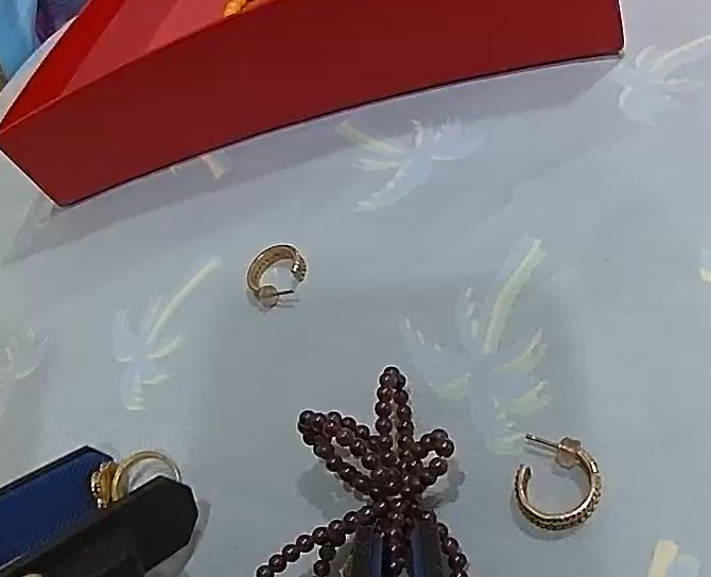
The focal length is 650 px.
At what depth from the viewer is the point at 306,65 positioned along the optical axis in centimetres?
21.1

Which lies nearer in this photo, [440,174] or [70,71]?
[440,174]

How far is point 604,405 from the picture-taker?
0.426ft

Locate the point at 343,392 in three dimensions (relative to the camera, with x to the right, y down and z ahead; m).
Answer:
(-0.003, 0.025, 0.159)

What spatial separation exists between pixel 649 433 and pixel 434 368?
0.172 ft

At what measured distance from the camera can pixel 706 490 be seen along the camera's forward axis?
110mm

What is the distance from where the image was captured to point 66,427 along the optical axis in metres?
0.195

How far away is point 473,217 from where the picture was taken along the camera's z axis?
0.574ft

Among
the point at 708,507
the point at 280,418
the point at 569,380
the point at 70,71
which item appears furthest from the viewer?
the point at 70,71

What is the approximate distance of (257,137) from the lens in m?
0.240

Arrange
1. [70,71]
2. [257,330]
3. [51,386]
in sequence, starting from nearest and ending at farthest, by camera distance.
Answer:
[257,330]
[51,386]
[70,71]

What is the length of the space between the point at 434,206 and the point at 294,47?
0.073 meters

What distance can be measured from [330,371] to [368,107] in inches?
4.04

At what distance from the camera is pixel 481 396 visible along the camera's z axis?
0.143m

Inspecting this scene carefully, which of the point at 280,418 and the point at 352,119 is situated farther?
the point at 352,119

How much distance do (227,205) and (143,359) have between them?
2.37 inches

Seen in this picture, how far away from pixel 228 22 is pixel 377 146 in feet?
0.208

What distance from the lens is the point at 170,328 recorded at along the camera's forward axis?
0.654 ft

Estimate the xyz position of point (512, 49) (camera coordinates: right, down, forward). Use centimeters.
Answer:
(4.8, -7.8, 19.7)

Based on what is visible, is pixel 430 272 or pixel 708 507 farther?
pixel 430 272

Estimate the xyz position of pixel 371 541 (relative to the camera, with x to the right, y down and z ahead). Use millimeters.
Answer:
(3, 44, 109)

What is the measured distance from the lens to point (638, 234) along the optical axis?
0.151m

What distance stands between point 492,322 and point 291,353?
0.177 feet
